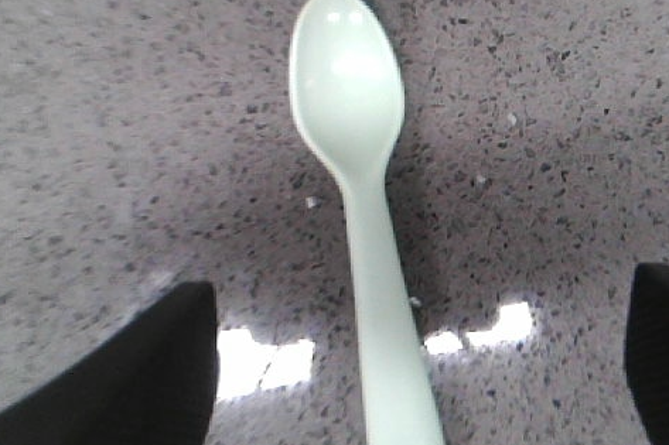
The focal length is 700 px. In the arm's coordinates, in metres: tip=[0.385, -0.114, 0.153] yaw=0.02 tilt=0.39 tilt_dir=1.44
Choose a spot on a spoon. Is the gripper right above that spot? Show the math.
Spoon: at (345, 91)
Spot straight below the gripper: (398, 249)
Gap right in the picture ≈ -0.015 m
Gap up in the picture ≈ 0.045 m
Picture right, in the arm's axes = (cos(yaw), sin(yaw)) = (cos(0.02), sin(0.02)) = (1.000, 0.020)
Picture up, in the arm's axes = (-sin(yaw), cos(yaw)) = (-0.020, 1.000)
Move = gap right * picture right + gap up * picture up = -0.015 * (1.000, 0.020) + 0.045 * (-0.020, 1.000) = (-0.016, 0.045) m
Target = tip + move = (0.385, -0.114) + (-0.016, 0.045) = (0.369, -0.069) m
Length of the move = sqrt((-0.016)^2 + 0.045^2) = 0.048 m
Lined up (within 0.02 m)? 0.048 >= 0.02, so no
